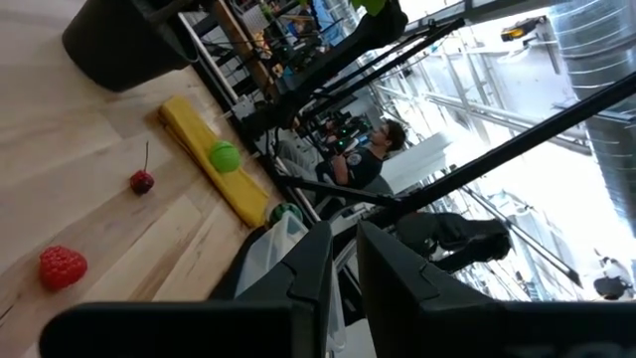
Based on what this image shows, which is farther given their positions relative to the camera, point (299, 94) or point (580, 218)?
point (580, 218)

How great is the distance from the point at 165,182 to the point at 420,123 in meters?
5.095

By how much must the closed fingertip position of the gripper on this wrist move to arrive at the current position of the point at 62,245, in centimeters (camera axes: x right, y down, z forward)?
(-19.7, 2.7, 12.1)

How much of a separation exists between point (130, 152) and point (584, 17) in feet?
9.369

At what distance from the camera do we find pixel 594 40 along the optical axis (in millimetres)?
2139

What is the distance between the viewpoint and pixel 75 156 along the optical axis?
0.281 m

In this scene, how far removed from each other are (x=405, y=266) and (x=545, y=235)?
5.132 meters

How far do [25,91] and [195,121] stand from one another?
247mm

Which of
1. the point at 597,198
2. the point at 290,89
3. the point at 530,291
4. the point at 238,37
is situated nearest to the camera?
the point at 290,89

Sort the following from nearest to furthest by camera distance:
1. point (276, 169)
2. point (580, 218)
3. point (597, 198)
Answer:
point (276, 169) < point (597, 198) < point (580, 218)

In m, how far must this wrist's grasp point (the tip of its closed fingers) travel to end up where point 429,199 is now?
0.735

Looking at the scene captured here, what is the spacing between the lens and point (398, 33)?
0.606 meters

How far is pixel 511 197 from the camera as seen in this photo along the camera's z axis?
182.28 inches

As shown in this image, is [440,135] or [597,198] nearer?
[597,198]

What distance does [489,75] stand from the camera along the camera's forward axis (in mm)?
4070

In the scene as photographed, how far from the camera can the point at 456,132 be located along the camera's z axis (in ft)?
15.491

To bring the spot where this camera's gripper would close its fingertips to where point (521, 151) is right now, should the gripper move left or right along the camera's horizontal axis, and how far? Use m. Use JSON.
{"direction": "right", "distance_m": 0.437}

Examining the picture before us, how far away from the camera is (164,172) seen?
15.35 inches

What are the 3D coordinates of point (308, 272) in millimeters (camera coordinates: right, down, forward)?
(-3, 19, 69)

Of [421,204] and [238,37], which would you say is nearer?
[421,204]

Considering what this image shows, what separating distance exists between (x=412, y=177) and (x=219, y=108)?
4.274 m

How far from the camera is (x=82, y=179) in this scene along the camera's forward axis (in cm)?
27.6

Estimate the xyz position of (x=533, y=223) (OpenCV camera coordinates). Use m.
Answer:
(2.914, 0.562, 4.369)

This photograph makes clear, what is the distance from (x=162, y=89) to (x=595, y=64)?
2843 millimetres

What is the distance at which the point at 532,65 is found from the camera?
3369 mm

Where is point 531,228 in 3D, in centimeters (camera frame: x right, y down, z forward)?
(292.5, 63.8, 442.8)

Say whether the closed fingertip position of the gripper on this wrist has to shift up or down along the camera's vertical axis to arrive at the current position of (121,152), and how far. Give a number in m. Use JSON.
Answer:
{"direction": "up", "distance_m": 0.050}
